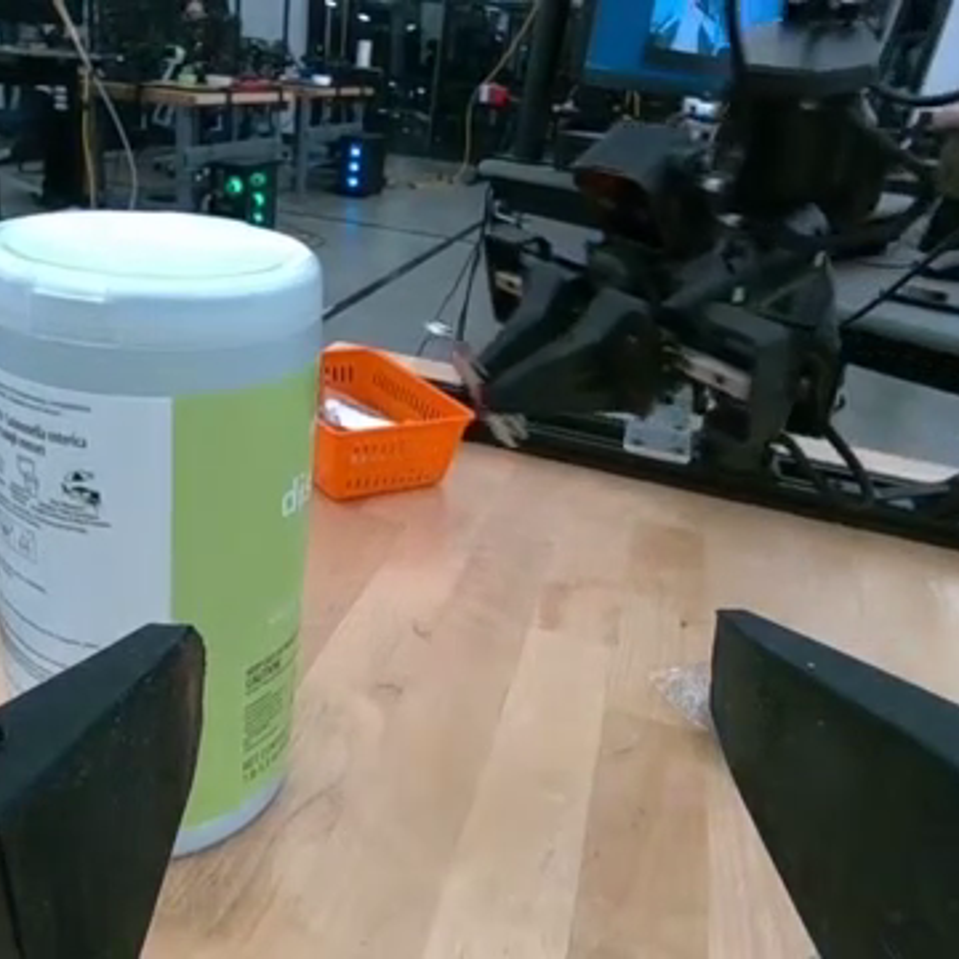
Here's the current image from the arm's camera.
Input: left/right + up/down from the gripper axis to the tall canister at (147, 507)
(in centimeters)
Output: left by 7.6cm, down by 3.4cm
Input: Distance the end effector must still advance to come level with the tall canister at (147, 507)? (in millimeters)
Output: 134mm
